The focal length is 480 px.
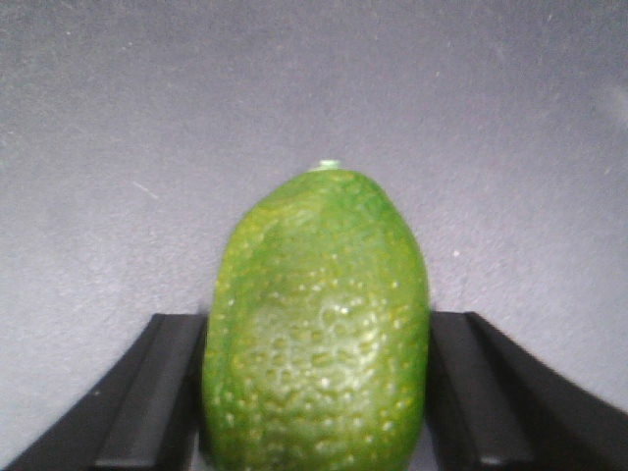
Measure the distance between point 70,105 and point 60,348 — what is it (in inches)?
2.62

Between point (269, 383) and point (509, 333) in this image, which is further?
point (509, 333)

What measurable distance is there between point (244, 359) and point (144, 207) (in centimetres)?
5.9

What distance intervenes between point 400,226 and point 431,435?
0.153ft

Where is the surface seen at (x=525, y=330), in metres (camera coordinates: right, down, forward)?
(0.056, 0.029, 0.129)

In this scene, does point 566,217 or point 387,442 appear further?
point 566,217

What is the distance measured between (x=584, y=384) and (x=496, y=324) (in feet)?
0.088

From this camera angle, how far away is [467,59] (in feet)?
0.465

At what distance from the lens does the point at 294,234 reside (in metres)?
0.104

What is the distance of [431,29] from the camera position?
0.143 metres

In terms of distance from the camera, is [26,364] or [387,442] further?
[26,364]

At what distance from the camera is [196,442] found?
0.336ft

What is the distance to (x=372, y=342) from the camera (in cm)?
9.3

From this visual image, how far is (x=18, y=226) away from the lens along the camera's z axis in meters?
0.132

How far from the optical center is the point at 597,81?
5.56 inches

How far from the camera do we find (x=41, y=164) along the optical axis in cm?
13.5

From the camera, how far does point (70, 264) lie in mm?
130

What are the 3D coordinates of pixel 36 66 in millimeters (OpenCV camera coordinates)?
(-78, -44, 140)

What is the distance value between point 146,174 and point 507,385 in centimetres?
10.2

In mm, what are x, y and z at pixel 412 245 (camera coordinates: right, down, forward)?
(23, 6, 111)

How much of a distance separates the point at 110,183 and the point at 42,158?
0.066 feet
